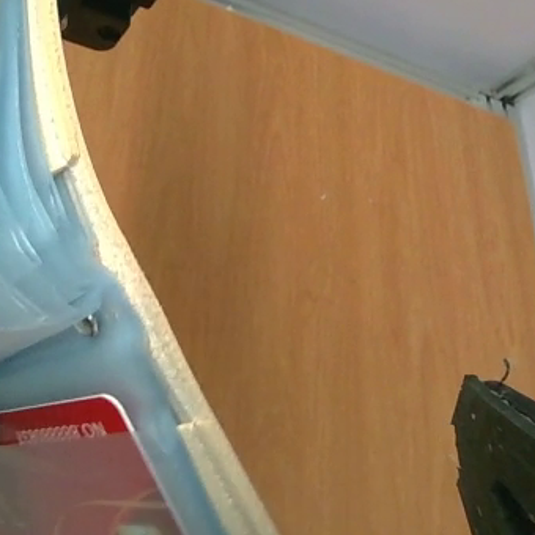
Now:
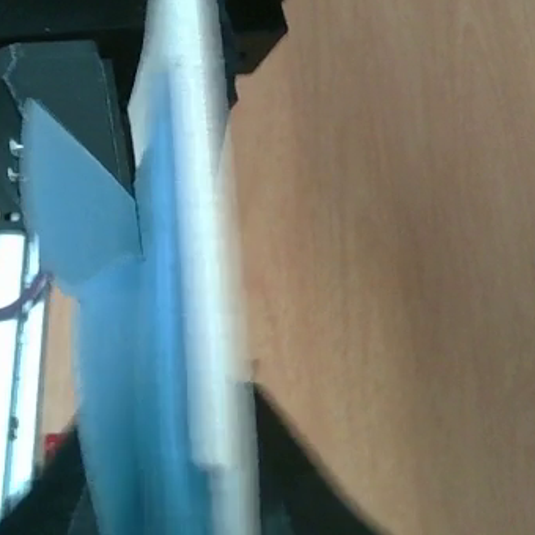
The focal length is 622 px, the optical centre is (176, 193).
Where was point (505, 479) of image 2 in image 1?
hidden
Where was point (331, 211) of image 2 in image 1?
[144, 254]
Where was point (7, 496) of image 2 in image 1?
on the gripper
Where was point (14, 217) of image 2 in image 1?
out of view
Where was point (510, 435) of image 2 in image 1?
[252, 468]
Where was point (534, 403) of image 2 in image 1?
[274, 444]
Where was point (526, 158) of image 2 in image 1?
[301, 246]
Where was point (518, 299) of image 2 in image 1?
[277, 357]
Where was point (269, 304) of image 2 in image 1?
hidden
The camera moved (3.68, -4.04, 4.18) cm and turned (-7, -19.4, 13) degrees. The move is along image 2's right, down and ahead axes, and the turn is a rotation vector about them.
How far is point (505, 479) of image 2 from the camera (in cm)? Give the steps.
In image 1: hidden, so can't triangulate
Depth ~ 40.5 cm
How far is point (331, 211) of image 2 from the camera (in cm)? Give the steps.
In image 1: (144, 254)
Lens distortion: small
Without the rotation = (144, 254) rotated by (7, 19.4, -13) degrees = (364, 160)
Disparity in y = 160 - 211 = -51 px
Pixels from centre = 160 - 193 = -33 px
Depth = (focal length * move down - pixels from centre * move ahead) / disparity = (622 * (-4.04) - (-33) * 4.18) / (-51) = (-2512.88 - (-137.94)) / (-51) = -2374.94 / (-51) = 46.6 cm
